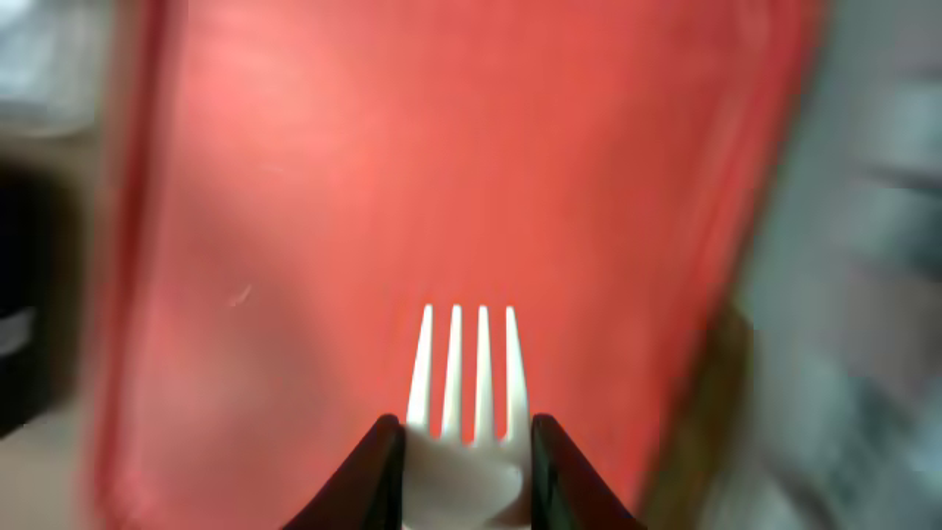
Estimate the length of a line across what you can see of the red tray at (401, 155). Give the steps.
True span ≈ 32.4 cm
Edge pixels: (109, 265), (730, 265)
Span in pixels = 730 − 109 = 621 px
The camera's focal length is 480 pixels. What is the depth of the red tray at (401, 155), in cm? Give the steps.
Depth = focal length × true span ÷ span in pixels = 480 × 32.4 ÷ 621 = 25.0 cm
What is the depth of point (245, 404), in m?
0.269
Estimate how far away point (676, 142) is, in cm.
21.6
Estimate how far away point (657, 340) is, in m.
0.230
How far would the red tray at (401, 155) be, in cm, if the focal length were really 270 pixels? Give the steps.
Depth = focal length × true span ÷ span in pixels = 270 × 32.4 ÷ 621 = 14.1 cm
